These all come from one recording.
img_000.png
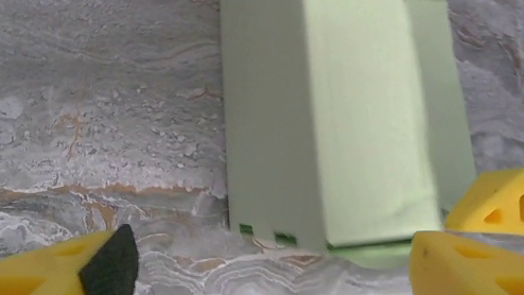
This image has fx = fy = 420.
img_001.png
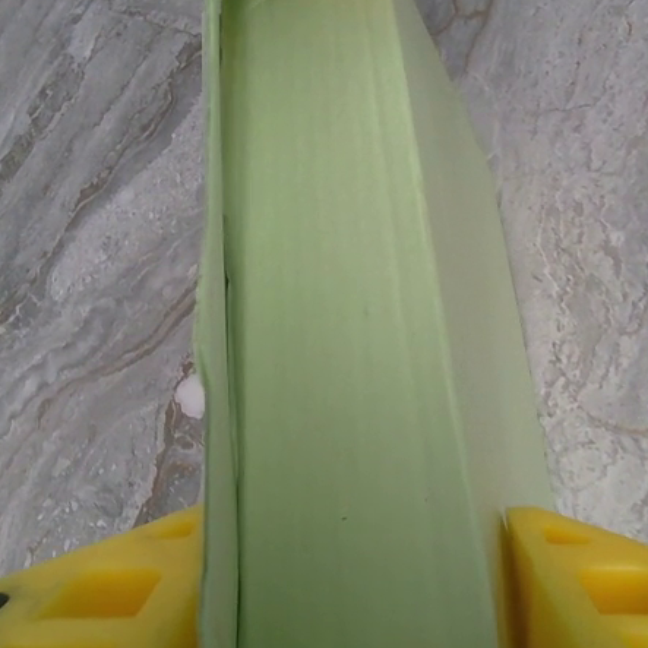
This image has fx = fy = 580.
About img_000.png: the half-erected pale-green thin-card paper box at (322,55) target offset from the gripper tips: 1.6 cm right; 2.8 cm up; 5.3 cm forward
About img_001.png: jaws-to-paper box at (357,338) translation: 0.2 cm left; 3.5 cm up; 0.3 cm forward
